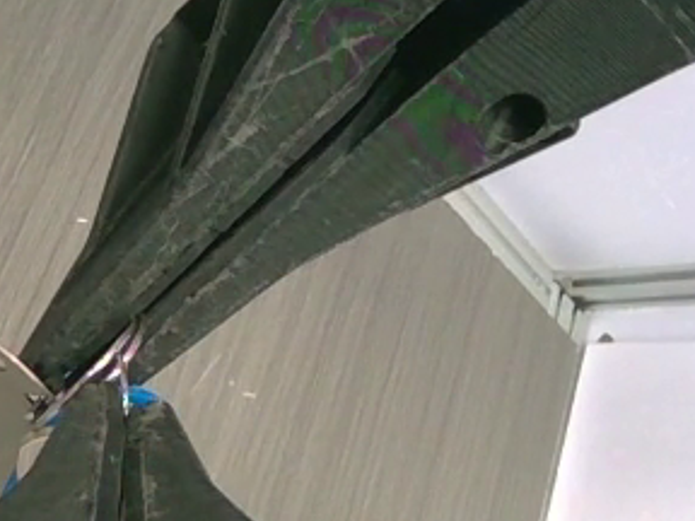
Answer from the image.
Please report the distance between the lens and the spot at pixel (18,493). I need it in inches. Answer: Looks like 3.9 in.
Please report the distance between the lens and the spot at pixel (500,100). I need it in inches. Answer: Looks like 6.0 in.
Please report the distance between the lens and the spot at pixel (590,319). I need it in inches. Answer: Looks like 41.8 in.
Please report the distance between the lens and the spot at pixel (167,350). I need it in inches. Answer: Looks like 6.4 in.
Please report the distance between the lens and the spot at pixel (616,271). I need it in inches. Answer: Looks like 41.4 in.
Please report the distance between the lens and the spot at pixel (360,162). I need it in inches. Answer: Looks like 6.1 in.
